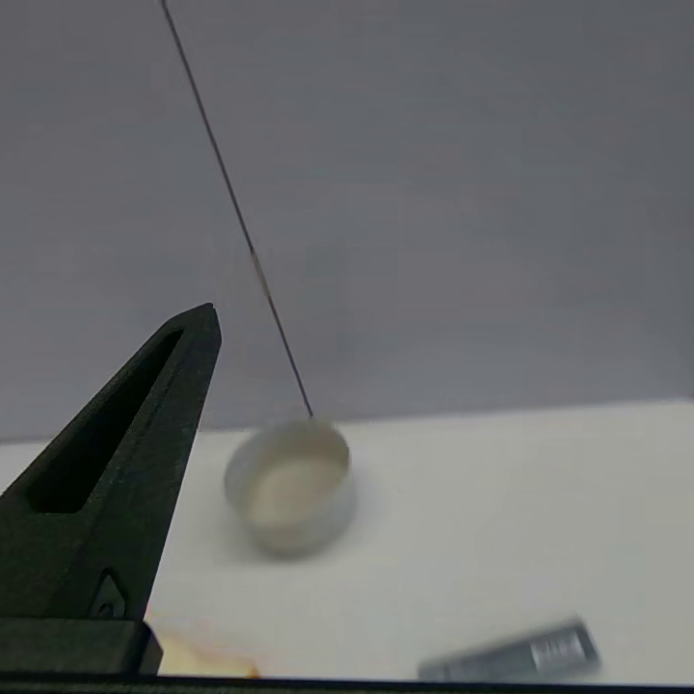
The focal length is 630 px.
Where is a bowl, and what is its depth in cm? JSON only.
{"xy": [291, 487], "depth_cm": 58.1}
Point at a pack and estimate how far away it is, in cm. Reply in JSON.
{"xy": [516, 654], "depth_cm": 43.6}
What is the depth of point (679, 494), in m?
0.54
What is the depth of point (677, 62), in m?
0.40
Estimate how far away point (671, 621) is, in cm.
45.5
